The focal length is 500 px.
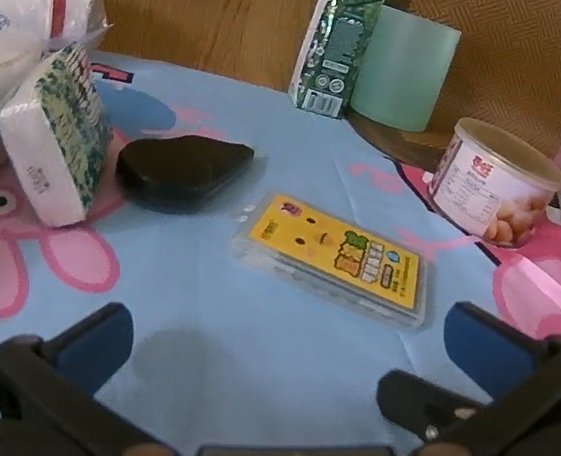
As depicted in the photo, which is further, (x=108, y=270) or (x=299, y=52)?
(x=299, y=52)

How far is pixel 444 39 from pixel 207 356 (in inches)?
13.66

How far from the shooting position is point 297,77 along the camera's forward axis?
1.388ft

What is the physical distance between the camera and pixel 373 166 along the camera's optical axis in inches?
13.85

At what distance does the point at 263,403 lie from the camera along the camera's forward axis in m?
0.160

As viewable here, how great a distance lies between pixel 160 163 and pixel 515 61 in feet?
1.411

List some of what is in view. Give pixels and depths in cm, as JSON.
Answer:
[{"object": "yellow card case", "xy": [337, 260], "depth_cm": 22.0}, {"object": "desk", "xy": [216, 354], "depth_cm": 17.1}, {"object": "small tissue packet", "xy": [55, 133], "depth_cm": 16.8}]

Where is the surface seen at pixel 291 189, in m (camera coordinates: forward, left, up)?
(0.282, -0.006, 0.022)

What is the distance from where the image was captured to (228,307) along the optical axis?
0.626 ft

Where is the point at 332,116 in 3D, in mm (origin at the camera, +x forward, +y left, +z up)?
(428, -45, 97)

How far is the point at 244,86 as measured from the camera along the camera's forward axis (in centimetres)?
41.2

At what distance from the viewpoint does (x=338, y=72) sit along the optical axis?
0.411 meters

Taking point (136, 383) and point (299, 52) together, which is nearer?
point (136, 383)

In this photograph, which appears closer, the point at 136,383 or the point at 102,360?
the point at 102,360

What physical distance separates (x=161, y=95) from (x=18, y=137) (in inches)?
7.13

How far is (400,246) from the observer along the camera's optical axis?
248 mm

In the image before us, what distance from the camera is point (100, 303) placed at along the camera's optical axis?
0.170 meters

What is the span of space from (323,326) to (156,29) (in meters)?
0.350
